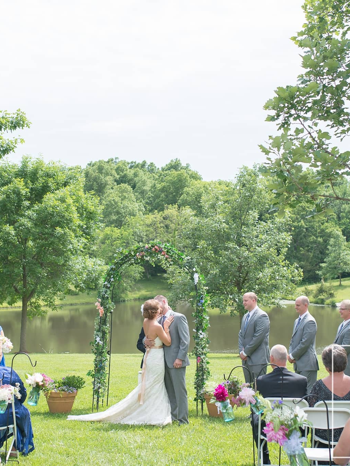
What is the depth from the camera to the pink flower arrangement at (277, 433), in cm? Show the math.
Opposite edges: (263, 430), (287, 430)
True span across the line of sight ≈ 16.6 cm
Apparent span = 287 - 263 = 24 px
Focal length ≈ 510 px
Depth = focal length * true span / apparent span = 510 * 16.6 / 24 = 352.8 cm
